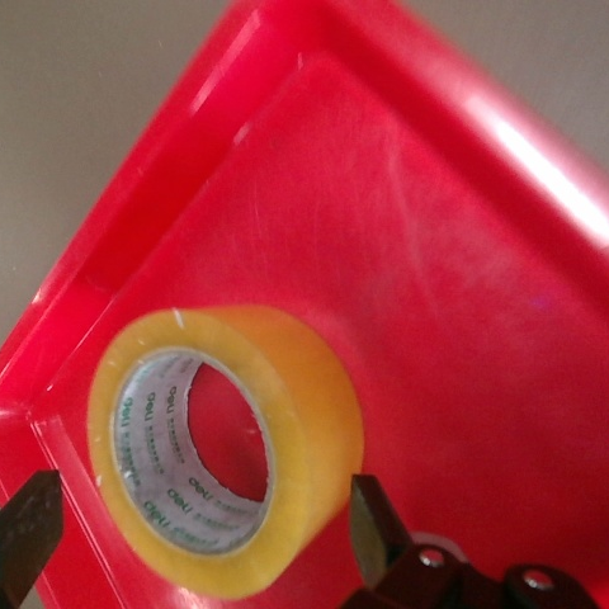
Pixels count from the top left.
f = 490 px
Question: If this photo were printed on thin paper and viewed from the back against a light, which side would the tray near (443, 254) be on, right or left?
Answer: Left.

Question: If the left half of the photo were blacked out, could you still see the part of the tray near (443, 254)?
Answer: Yes.

